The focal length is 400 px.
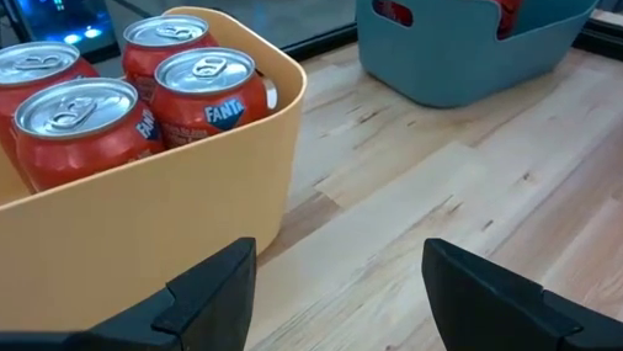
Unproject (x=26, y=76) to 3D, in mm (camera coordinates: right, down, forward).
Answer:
(-166, -58, 228)

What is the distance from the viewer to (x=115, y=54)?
108.70 inches

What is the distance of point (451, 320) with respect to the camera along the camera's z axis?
0.087m

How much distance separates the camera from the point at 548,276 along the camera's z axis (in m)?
0.274

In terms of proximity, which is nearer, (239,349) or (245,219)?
(239,349)

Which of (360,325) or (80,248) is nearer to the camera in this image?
(80,248)

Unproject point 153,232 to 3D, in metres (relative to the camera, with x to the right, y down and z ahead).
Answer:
(-0.086, 0.031, 0.213)

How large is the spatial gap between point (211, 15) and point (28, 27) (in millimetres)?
2762

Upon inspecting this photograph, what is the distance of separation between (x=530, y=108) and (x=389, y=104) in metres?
0.153

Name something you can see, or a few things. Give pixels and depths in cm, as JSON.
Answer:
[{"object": "yellow bin", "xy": [152, 209], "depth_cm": 20.2}]

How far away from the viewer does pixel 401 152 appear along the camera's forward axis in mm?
380

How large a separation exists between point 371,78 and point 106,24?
278.2 centimetres

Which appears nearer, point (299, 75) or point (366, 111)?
point (299, 75)

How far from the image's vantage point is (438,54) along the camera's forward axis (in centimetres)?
40.5

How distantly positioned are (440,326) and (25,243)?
6.97 inches

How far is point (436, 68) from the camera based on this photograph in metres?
0.416

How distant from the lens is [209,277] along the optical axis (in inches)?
3.05

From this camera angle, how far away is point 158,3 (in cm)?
345.0
